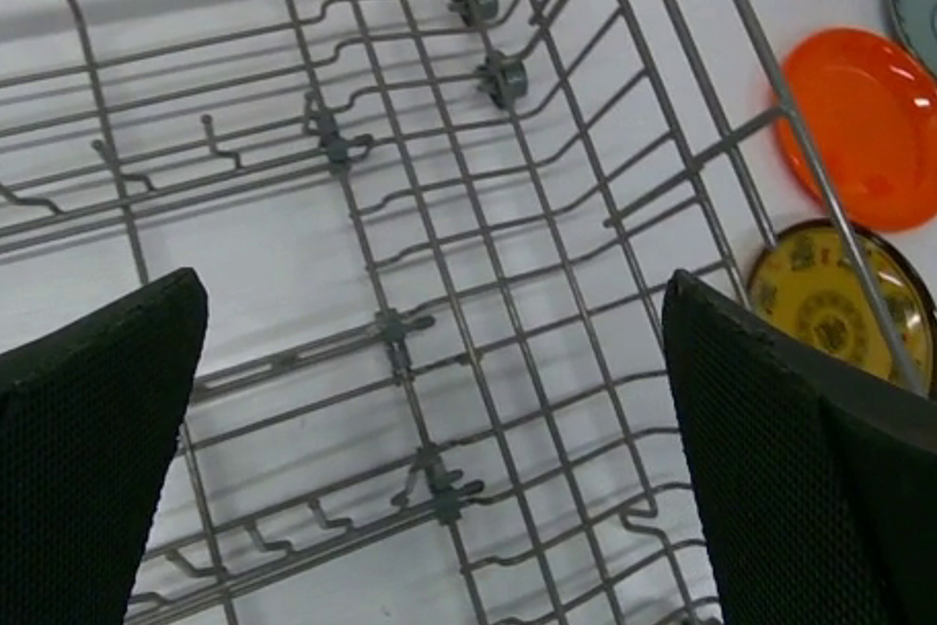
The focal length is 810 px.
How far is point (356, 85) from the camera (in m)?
0.477
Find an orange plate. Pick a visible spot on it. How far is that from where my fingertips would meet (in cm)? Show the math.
Where the fingertips would meet: at (427, 282), depth ~ 14.9 cm
Orange plate: at (878, 114), depth ~ 57.8 cm
Forward = object depth - fingertip depth = 57.8 - 14.9 = 42.9 cm
Right of the fingertips ~ 30.7 cm
Down from the fingertips ~ -7.3 cm
Total distance = sqrt(forward**2 + right**2 + down**2) = sqrt(42.9**2 + 30.7**2 + (-7.3)**2) = 53.3 cm
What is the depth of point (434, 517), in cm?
41.3
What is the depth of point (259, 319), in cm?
42.5
